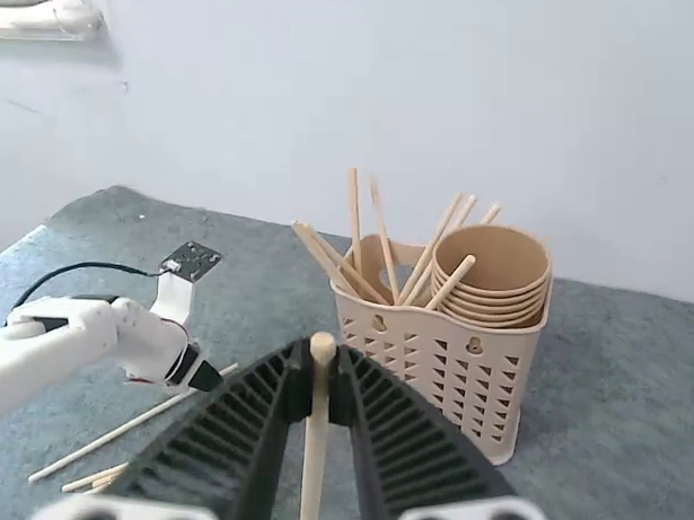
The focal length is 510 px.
Can you tell how far the spot at pixel (318,271) is from the camera? In centimeters, please. Write numbers in words.
=> Sixty-two centimetres
Quick check: how far is the spot at pixel (40,322) from the spot at pixel (568,421)? In centimeters, please. Write numbers in words.
=> Forty-one centimetres
What is the true 3D distance from the spot at pixel (149,248) to the spot at pixel (318,271)? In centimeters, please. Write numbers in words.
=> Twenty-five centimetres
Range to the spot at pixel (149,248)? In centimeters, please. Write numbers in words.
=> Seventy-one centimetres
What distance separates the spot at pixel (473,238) from the spot at pixel (175,88)? In centimeters, please. Write numbers in words.
=> Fifty-one centimetres
If I'm looking through this camera, how far away is the spot at pixel (40,322)? In centimeters, please. Write numbers in words.
=> Thirty-three centimetres
Depth reading at the spot at pixel (175,88)? In centimeters, please. Write numbers in words.
=> Sixty-nine centimetres
